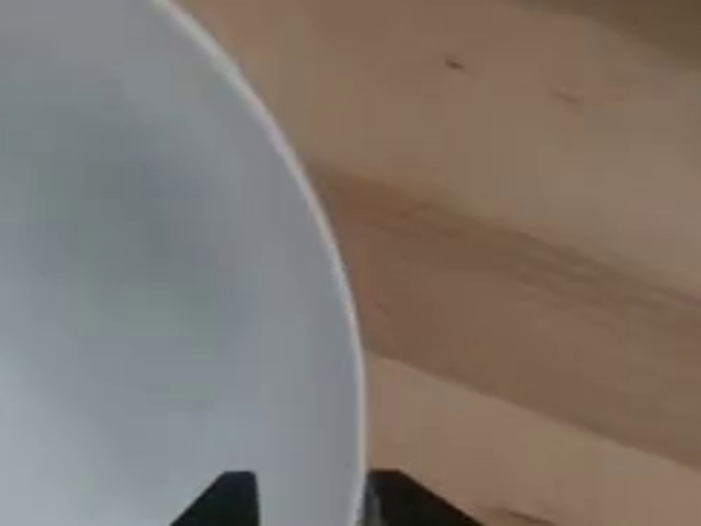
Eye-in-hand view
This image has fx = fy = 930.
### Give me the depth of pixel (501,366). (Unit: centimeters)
approximately 19.9 centimeters

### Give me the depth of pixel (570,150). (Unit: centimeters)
approximately 19.2 centimeters

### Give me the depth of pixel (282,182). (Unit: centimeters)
approximately 16.7 centimeters

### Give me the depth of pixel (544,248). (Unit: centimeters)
approximately 19.5 centimeters

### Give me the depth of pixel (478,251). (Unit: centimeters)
approximately 19.5 centimeters

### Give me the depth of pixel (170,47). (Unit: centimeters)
approximately 16.4 centimeters

